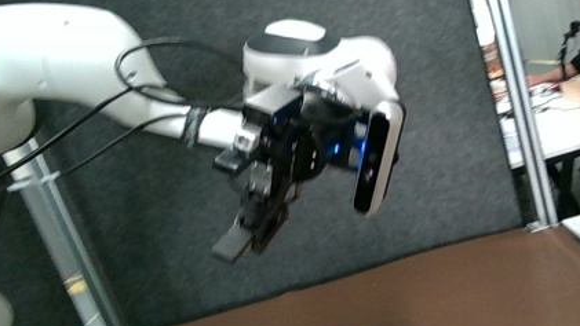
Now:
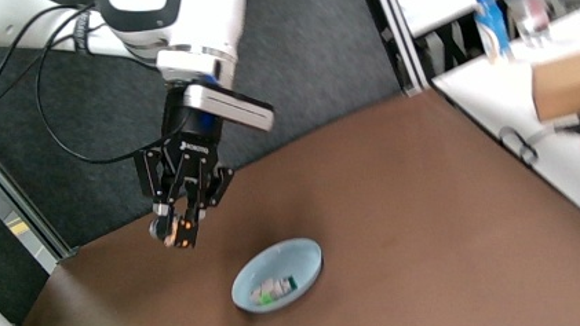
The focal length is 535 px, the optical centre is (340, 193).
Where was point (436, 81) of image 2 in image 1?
[568, 222]
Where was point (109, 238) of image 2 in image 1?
out of view
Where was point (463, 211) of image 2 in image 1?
out of view
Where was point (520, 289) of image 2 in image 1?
out of view
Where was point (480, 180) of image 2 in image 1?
out of view
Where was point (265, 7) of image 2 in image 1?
hidden
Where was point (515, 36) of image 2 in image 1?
out of view
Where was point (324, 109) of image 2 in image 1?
[432, 231]
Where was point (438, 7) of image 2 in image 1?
[559, 137]
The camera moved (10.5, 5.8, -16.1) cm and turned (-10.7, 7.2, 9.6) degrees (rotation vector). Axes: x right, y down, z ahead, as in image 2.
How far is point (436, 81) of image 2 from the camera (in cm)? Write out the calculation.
In image 1: (568, 222)
Lens distortion: small
Without the rotation = (568, 222) rotated by (10.7, -7.2, -9.6) degrees = (488, 91)
Disparity in x = 488 - 436 = 52 px
Pixels from centre = 488 - 340 = 148 px
Depth = (focal length * move right - pixels from centre * move ahead) / disparity = (535 * 10.5 - 148 * (-16.1)) / 52 = (5617.5 - (-2382.8)) / 52 = 8000.3 / 52 = 153.9 cm
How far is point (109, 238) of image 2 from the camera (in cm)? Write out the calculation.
In image 1: out of view, so can't triangulate
Estimated depth: about 156.1 cm
